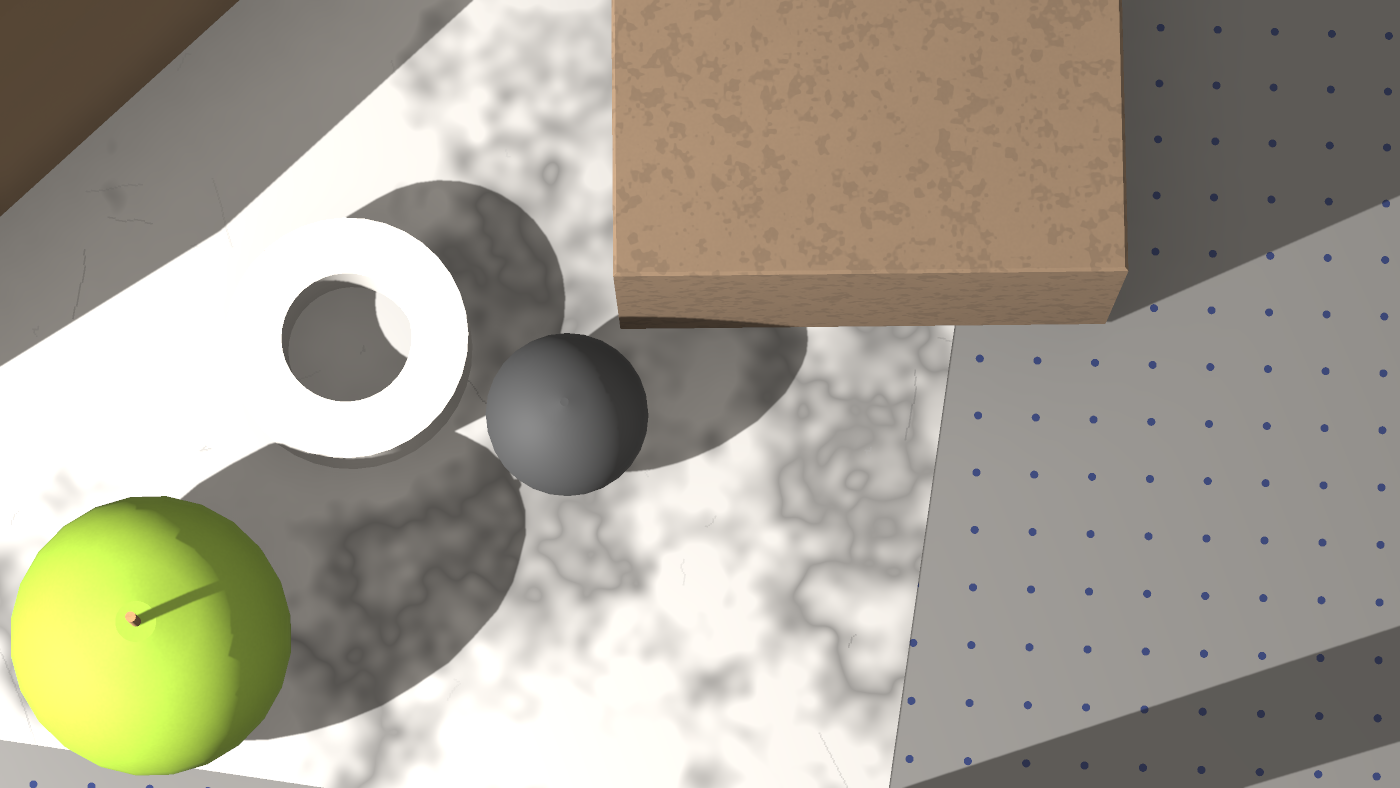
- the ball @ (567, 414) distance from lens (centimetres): 118
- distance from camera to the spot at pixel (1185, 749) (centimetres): 120
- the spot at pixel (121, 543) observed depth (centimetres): 115
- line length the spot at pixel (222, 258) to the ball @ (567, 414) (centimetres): 11
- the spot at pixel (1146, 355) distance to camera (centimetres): 122
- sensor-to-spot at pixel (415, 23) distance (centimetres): 123
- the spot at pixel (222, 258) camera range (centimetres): 122
